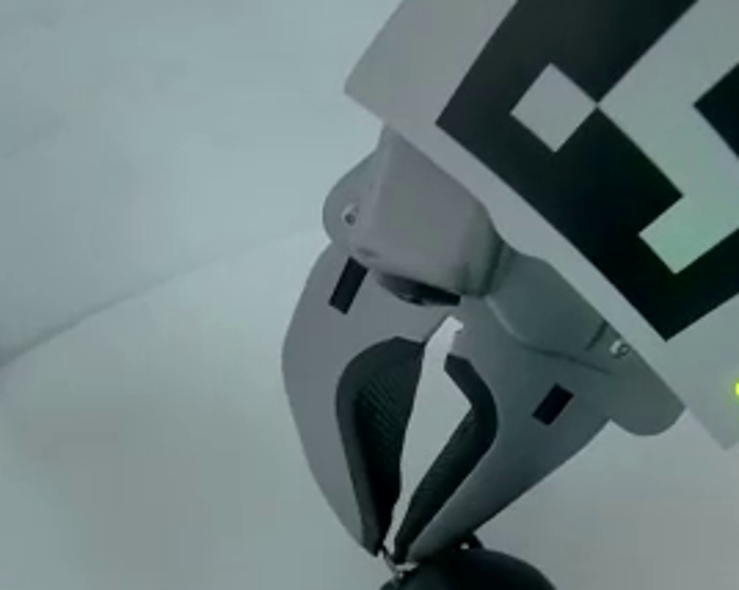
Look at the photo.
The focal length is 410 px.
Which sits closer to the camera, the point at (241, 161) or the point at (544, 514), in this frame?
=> The point at (544, 514).
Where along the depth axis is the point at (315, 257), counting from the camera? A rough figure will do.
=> 0.45 m.
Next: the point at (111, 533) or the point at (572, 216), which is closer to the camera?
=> The point at (572, 216).
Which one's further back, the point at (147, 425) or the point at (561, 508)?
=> The point at (147, 425).
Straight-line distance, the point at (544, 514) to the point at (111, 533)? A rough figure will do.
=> 0.23 m.
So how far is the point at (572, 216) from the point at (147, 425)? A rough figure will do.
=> 0.28 m.
